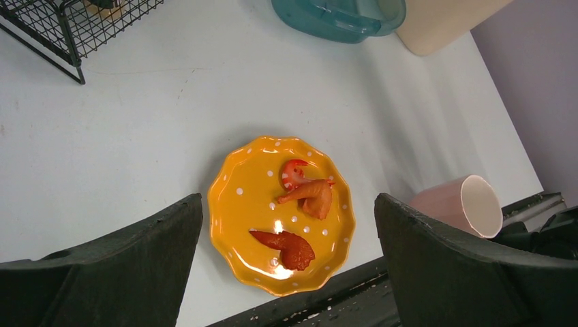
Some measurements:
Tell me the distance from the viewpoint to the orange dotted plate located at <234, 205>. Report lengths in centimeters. Around 35.1 cm.
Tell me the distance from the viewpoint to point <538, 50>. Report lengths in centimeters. Around 68.3 cm.
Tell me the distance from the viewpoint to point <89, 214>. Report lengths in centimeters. Around 29.3 cm.
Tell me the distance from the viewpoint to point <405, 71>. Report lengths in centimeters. Around 59.1 cm.
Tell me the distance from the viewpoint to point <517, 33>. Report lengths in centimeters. Around 71.1 cm.
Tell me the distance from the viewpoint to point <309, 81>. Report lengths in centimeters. Around 47.0 cm.
